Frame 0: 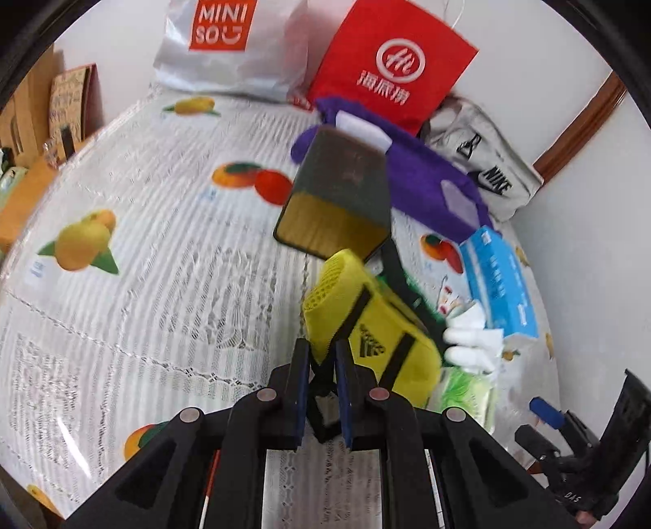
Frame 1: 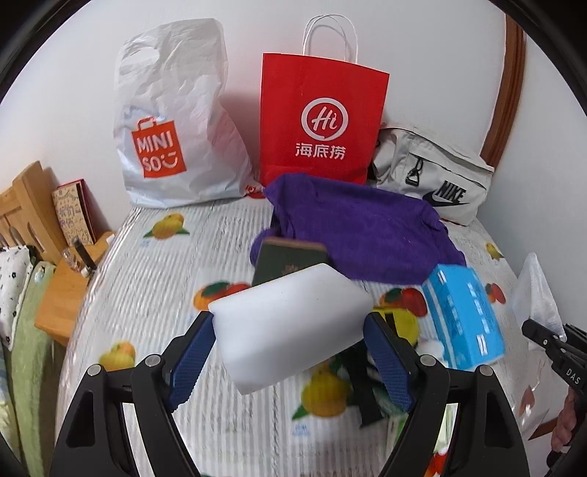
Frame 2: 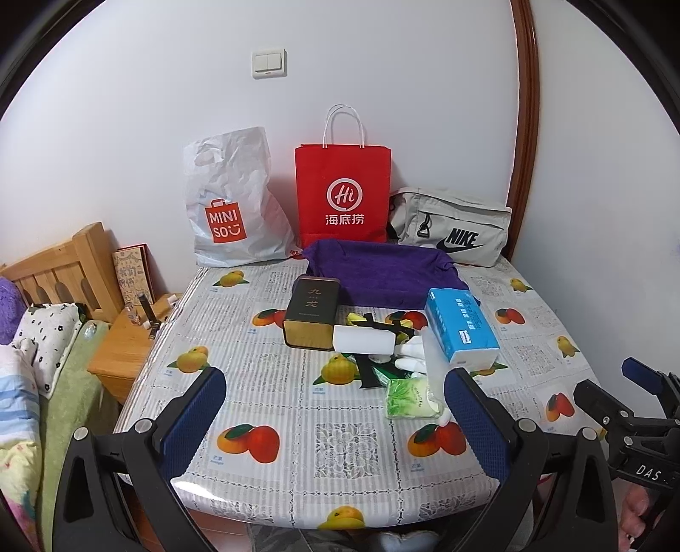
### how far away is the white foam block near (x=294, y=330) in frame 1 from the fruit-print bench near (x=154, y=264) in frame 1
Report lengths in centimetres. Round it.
Approximately 29cm

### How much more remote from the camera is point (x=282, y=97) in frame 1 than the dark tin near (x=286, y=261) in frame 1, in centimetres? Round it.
Approximately 7cm

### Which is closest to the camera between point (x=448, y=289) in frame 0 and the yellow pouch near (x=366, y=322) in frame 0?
The yellow pouch near (x=366, y=322) in frame 0

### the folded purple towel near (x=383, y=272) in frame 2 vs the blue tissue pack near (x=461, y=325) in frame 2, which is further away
The folded purple towel

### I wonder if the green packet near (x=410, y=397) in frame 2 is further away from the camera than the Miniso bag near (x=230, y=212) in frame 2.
No

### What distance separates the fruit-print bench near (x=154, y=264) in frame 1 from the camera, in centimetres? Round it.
Approximately 29cm

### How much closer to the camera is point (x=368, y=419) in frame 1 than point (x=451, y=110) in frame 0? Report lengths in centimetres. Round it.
20cm

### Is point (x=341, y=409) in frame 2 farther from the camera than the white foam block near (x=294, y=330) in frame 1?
Yes

